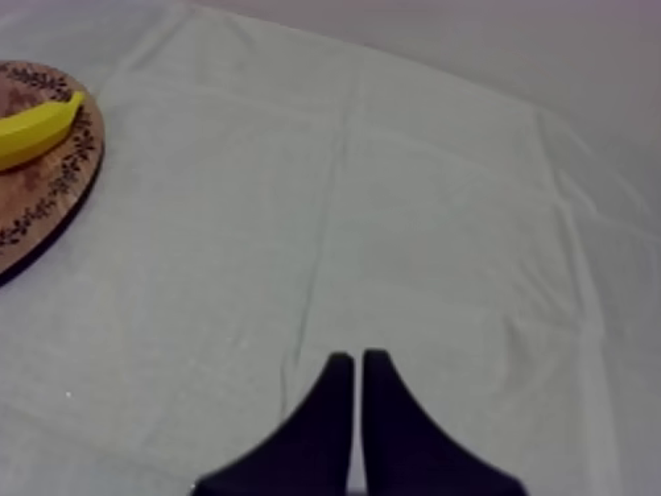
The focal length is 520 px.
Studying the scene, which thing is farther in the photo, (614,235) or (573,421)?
(614,235)

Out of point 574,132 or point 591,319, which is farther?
point 574,132

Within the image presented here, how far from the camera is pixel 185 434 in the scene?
24.9 centimetres

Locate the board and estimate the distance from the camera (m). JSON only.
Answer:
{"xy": [0, 217], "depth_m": 0.310}

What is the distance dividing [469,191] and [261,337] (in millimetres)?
237

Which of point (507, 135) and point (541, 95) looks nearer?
point (507, 135)

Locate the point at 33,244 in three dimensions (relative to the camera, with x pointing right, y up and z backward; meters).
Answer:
(-0.197, 0.002, -0.299)

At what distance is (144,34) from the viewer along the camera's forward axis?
52.1cm

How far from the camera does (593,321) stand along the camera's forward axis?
36.0cm

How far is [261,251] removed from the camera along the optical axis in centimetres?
34.8

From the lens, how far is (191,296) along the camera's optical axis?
0.312 meters

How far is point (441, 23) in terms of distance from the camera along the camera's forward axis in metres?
0.561

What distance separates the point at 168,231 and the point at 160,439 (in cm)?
15.2

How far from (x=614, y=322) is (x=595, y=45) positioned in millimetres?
366

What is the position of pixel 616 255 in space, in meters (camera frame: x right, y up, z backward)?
(0.267, -0.007, -0.427)

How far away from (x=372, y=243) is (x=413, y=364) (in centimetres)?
10.2

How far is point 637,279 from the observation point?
1.345ft

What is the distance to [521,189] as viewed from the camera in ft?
1.520
